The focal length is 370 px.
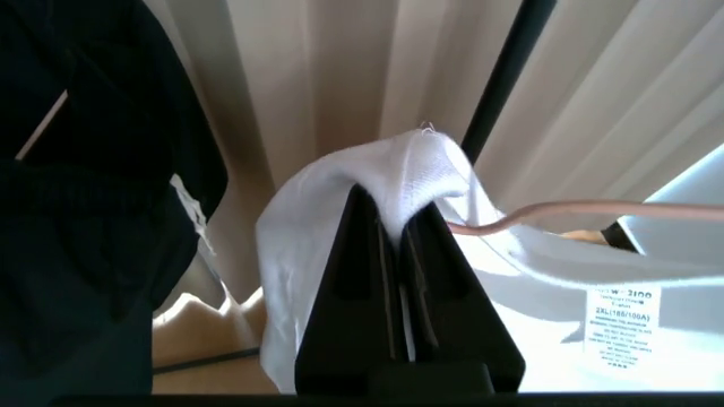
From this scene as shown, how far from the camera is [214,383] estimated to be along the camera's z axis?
1067mm

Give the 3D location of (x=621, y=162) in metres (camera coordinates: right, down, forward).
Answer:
(0.590, -0.096, 0.807)

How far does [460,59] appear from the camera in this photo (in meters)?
0.541

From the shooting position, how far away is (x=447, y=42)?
0.511 meters

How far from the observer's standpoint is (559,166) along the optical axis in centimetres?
81.0

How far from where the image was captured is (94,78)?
304mm

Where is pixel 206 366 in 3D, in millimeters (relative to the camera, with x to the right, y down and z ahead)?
(-462, 491, 1094)

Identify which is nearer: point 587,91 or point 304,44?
point 304,44

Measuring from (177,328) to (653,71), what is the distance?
4.459 feet

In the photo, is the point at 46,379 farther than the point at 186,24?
No

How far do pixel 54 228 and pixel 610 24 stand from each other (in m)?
0.727

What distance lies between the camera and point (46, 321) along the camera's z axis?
24.9cm

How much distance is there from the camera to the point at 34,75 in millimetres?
301

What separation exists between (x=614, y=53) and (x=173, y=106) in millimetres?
671

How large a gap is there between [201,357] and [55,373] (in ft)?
3.166

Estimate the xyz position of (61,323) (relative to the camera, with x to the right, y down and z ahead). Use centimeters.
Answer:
(-21.3, 8.5, 25.8)

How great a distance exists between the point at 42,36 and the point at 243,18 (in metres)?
0.203

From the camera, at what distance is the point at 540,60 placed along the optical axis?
1.953 feet

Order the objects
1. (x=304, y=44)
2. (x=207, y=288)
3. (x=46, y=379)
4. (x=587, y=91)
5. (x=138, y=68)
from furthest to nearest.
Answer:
1. (x=207, y=288)
2. (x=587, y=91)
3. (x=304, y=44)
4. (x=138, y=68)
5. (x=46, y=379)

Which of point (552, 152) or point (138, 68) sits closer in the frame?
point (138, 68)

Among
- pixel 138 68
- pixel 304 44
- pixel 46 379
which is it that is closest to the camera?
pixel 46 379

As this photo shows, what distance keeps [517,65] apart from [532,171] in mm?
623

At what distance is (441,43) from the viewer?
1.680 ft
